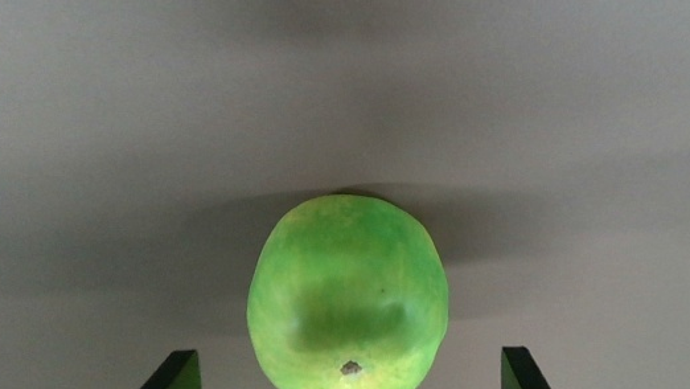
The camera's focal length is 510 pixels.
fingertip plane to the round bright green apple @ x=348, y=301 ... 1.3 centimeters
